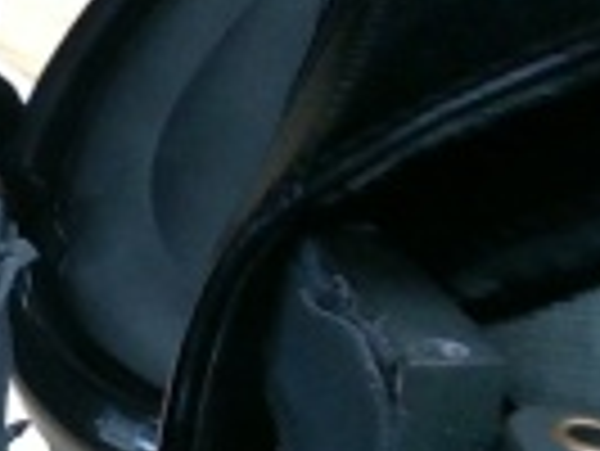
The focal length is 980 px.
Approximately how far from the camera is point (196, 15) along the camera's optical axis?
22.3cm

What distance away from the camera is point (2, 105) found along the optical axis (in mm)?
176

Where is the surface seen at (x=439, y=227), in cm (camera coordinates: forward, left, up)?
(10.1, -1.3, 0.0)

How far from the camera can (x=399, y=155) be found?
9.4cm

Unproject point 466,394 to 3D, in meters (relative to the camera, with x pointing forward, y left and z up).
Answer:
(0.078, -0.012, -0.013)

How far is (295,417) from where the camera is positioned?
0.309ft

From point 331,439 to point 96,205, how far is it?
0.14 metres

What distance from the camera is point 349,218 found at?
99 millimetres

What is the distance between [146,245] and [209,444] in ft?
0.39

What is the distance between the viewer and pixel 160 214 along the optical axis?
0.708 feet

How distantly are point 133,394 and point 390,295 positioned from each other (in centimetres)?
11.3

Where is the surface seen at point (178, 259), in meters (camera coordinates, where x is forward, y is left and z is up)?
(0.211, 0.027, -0.007)

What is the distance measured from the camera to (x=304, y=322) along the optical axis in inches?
3.66

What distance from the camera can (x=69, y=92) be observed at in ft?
0.71

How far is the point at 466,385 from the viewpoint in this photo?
7.8cm
